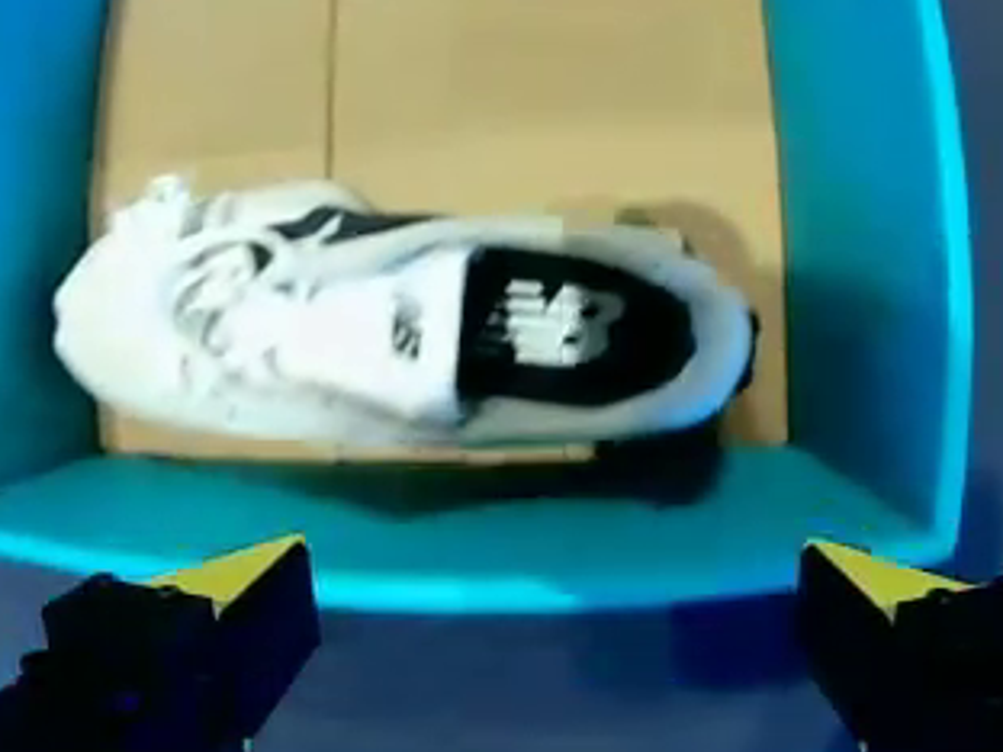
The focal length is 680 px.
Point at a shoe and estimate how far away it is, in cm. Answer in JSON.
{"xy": [287, 316], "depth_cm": 21.1}
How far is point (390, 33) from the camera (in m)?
0.30
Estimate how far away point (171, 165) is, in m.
0.30
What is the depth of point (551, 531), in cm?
20.8
